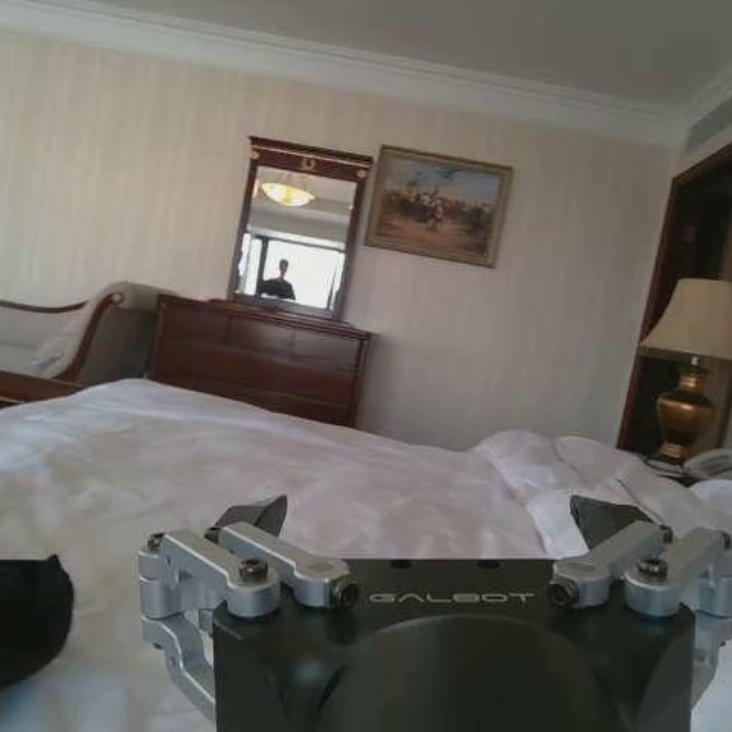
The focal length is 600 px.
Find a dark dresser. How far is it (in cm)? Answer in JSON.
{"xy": [264, 357], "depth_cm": 318.0}
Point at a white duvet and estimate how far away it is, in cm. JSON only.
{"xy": [98, 468], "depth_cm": 90.5}
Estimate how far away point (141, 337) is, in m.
3.37
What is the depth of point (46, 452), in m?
0.91
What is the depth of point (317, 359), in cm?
317.4
